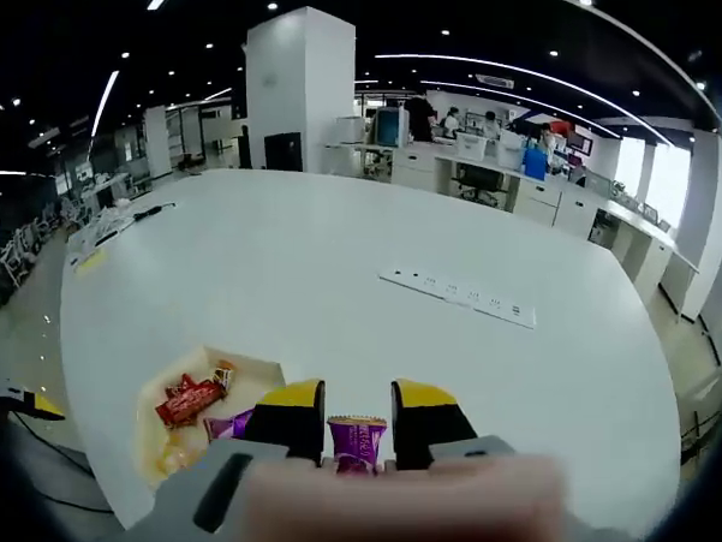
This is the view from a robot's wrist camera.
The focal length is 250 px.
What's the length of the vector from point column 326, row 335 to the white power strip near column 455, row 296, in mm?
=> 228
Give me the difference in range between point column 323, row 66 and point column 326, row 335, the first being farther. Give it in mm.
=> 1894
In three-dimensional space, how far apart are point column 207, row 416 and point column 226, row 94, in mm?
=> 8175
